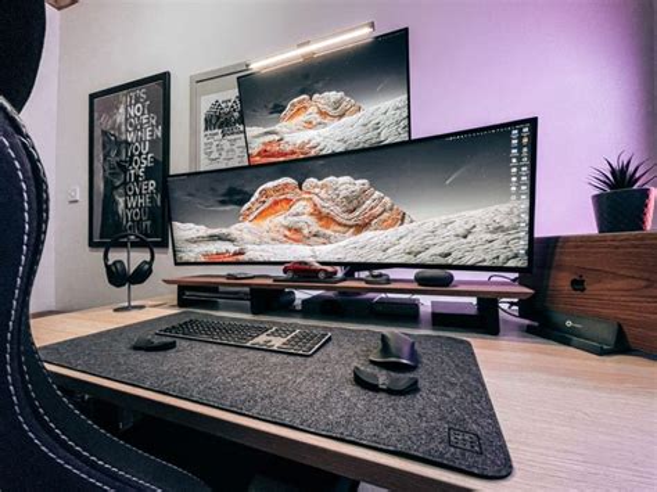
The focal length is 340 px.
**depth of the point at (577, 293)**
The camera is 80.5 centimeters from the point at (577, 293).

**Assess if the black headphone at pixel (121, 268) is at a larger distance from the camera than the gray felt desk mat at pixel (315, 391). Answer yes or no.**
yes

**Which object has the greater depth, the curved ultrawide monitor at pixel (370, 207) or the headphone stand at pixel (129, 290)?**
The headphone stand lies farther out.

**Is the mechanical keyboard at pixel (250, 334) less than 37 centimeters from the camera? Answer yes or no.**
no

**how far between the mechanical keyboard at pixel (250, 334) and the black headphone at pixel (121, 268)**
My estimate is 68.6 centimeters.

